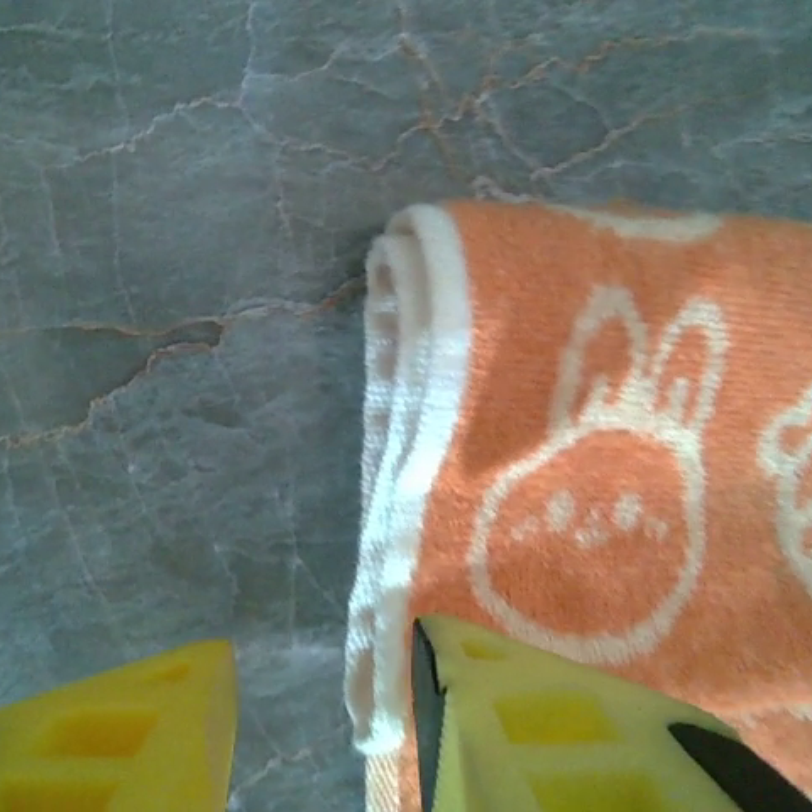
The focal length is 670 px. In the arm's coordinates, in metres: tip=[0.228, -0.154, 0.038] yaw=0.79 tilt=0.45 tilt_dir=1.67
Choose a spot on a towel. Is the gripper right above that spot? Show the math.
Towel: at (628, 423)
Where the gripper would land: (278, 584)
Gap right in the image ≈ 0.056 m
Gap up in the image ≈ 0.029 m
Image right, in the arm's axes = (cos(yaw), sin(yaw)) = (cos(0.79), sin(0.79)) = (0.704, 0.710)
Image up, in the arm's axes = (-sin(yaw), cos(yaw)) = (-0.710, 0.704)
Move = gap right × image right + gap up × image up = 0.056 × (0.704, 0.710) + 0.029 × (-0.710, 0.704) = (0.019, 0.060) m
New position = tip + move = (0.228, -0.154) + (0.019, 0.060) = (0.247, -0.094) m
Distance to move = √(0.019² + 0.060²) = 0.063 m
Lined up (within 0.02 m)? 0.063 ≥ 0.02, so no
